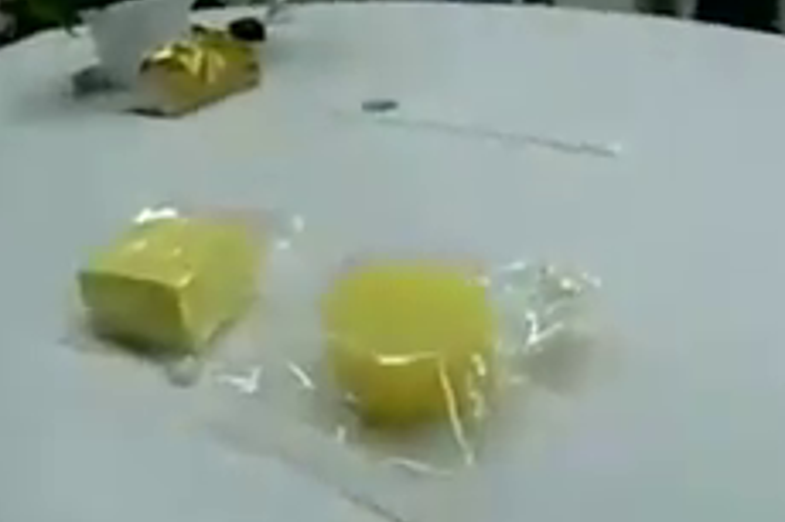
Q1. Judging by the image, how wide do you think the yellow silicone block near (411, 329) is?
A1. 71 millimetres.

